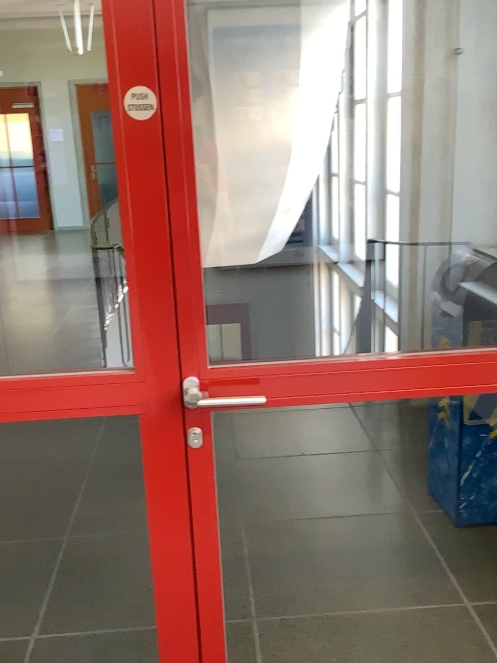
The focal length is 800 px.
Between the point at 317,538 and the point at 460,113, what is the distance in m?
2.68

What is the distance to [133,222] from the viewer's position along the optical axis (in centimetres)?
158

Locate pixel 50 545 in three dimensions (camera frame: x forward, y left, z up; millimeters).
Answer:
(3182, 795, -860)

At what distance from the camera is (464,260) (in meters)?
3.15

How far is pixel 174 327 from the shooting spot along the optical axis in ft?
5.32

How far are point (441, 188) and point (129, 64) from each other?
350 cm

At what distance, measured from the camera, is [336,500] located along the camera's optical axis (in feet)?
11.4

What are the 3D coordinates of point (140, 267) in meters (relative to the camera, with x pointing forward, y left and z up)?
(1.60, 0.21, 0.13)

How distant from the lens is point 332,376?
170 centimetres

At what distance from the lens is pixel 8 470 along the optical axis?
3890 mm

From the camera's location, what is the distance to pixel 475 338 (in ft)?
10.2

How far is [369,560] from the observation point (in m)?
2.98

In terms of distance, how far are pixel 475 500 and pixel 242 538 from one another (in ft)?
3.10

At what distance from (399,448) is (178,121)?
2.80m

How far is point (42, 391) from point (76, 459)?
249 centimetres

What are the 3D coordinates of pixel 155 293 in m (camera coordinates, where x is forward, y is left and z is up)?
(1.60, 0.19, 0.07)

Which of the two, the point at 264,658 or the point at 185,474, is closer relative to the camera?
the point at 185,474

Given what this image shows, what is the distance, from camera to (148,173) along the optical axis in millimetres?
1544

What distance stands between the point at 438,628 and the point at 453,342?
3.71 ft
